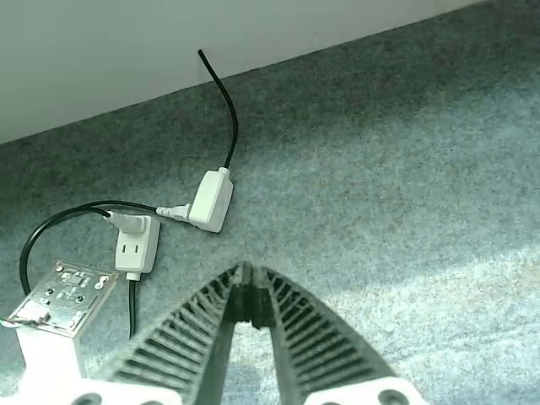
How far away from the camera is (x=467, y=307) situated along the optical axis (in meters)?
0.29

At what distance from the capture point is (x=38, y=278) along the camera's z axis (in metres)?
0.36

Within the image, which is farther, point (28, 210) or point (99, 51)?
point (28, 210)

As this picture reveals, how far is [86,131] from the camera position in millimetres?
416

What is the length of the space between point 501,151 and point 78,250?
1.288 ft

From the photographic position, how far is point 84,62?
356mm

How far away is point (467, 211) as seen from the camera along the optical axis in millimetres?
315

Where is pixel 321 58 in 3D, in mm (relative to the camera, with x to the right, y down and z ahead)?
(42, -150, 398)

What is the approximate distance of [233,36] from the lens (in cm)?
36.4

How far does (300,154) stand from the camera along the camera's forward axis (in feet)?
1.18

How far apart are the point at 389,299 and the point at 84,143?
1.129 ft

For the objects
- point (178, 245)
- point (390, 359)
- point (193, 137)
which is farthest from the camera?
point (193, 137)

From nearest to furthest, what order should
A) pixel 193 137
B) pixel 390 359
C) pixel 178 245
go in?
pixel 390 359 < pixel 178 245 < pixel 193 137

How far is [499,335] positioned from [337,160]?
0.19 metres

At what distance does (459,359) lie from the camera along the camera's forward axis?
0.908ft

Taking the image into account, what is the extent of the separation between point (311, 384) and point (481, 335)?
250 mm

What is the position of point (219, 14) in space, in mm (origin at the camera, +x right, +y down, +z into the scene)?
(-54, -167, 340)

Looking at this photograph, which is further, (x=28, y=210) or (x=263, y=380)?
(x=28, y=210)

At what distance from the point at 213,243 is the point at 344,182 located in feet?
0.43

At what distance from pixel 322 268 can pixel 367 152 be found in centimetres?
11.6

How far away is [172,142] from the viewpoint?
39.1 centimetres

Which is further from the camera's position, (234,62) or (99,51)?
(234,62)

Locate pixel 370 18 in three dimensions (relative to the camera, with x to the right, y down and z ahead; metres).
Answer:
(0.089, -0.183, 0.379)
